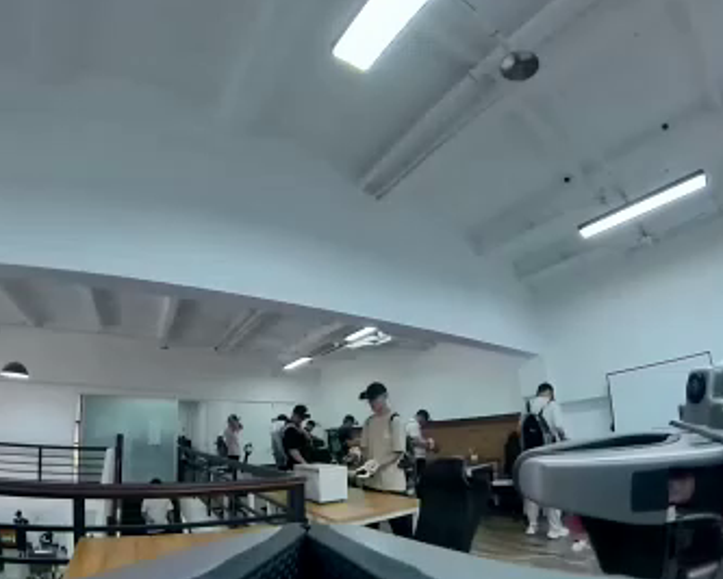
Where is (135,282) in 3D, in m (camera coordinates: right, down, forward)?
(-1.265, -0.088, 1.608)

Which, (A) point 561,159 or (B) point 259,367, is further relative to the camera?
(B) point 259,367

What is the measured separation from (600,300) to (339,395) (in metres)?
4.29

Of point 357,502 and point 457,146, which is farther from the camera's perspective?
point 457,146

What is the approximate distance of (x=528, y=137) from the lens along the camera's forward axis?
2.71m

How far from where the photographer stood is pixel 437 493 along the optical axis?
169.5cm

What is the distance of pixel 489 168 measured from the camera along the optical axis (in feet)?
10.04

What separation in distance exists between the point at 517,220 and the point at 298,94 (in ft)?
8.37

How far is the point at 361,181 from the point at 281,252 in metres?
1.21

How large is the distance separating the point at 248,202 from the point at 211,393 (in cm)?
459.5

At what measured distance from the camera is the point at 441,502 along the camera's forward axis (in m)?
1.64

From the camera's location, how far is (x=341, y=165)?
9.938ft

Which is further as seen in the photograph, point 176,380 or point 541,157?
point 176,380

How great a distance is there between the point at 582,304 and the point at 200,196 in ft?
14.12

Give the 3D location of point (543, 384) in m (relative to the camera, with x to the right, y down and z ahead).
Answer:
(2.104, 0.992, 3.495)

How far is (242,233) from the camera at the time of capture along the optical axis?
2.12 m

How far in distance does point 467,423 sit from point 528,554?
255.3cm

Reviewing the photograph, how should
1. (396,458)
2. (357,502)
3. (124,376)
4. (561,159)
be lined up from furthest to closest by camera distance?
(124,376) > (561,159) > (396,458) > (357,502)

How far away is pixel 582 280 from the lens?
397.6 cm

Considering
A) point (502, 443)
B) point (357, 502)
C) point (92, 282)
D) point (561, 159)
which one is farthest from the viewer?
point (502, 443)

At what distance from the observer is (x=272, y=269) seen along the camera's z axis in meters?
2.14

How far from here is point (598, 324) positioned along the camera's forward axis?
144.58 inches

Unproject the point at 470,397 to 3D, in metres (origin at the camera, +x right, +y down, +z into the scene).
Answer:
(1.752, 1.641, 4.961)
